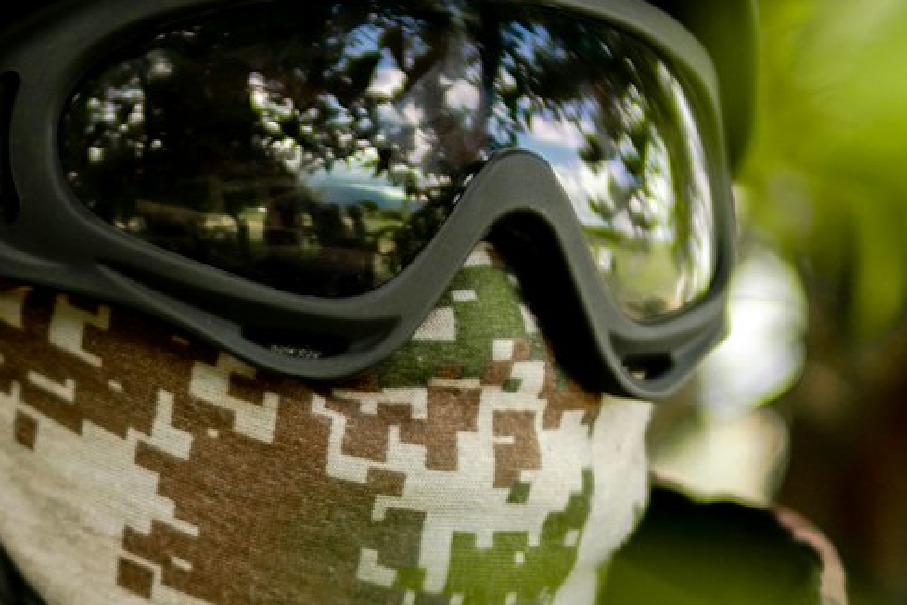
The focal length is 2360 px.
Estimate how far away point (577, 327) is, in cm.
57.6
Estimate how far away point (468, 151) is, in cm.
56.8
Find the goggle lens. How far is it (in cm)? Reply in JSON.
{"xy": [390, 138], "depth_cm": 56.2}
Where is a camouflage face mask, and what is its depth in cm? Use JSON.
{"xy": [288, 522], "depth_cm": 55.5}
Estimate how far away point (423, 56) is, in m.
0.56
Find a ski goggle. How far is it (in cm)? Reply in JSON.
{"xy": [340, 154], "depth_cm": 55.8}
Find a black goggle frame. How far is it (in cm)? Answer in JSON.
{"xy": [509, 205], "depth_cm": 56.2}
